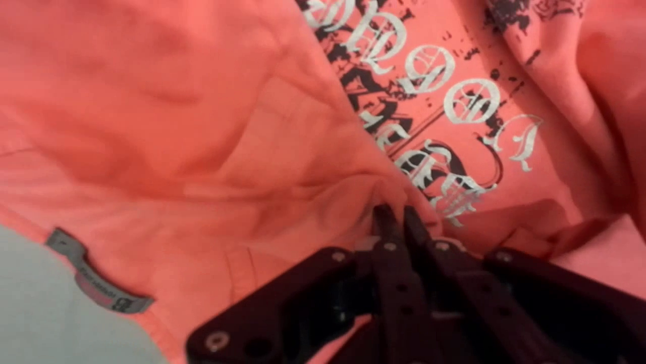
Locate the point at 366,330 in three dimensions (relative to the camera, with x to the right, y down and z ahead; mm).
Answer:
(10, 37, 92)

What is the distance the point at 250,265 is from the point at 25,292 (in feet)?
0.464

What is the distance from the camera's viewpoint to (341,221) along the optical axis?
18.4 cm

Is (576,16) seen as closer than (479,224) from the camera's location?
Yes

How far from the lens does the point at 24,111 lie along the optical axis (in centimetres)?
18.1

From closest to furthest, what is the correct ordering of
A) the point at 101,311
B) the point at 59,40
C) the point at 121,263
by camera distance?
the point at 59,40
the point at 121,263
the point at 101,311

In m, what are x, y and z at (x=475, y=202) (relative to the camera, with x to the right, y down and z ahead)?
(0.076, 0.010, 0.188)

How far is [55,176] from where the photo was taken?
190mm

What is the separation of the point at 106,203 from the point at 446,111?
17.9cm

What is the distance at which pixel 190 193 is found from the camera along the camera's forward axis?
0.192 m

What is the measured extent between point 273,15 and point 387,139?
0.255 feet

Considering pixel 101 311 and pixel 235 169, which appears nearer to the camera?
pixel 235 169

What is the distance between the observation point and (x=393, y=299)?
0.093 metres

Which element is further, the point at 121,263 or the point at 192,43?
the point at 121,263

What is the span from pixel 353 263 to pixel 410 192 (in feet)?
0.230

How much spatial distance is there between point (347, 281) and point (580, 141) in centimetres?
14.4

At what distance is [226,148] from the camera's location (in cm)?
18.5

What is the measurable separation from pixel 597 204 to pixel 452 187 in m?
0.076

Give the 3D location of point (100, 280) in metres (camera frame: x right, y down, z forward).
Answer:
(-0.122, 0.053, 0.201)

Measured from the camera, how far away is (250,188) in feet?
0.621

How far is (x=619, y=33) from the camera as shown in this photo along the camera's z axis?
0.157 metres

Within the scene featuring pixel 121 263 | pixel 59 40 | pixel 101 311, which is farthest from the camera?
pixel 101 311

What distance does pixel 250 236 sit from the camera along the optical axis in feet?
0.643
